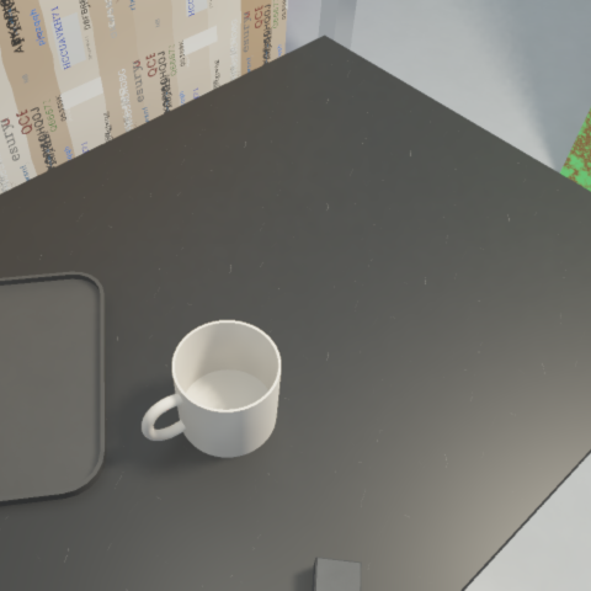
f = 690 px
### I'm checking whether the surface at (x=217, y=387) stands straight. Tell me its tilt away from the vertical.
about 90°

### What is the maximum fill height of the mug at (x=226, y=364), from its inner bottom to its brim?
about 7.8 cm

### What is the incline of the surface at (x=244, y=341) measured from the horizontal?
about 90°

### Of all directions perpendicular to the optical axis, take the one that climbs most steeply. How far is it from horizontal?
about 39°

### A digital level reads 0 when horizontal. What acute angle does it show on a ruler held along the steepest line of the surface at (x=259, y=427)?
about 89°

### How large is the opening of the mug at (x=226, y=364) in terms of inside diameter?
about 9.0 cm

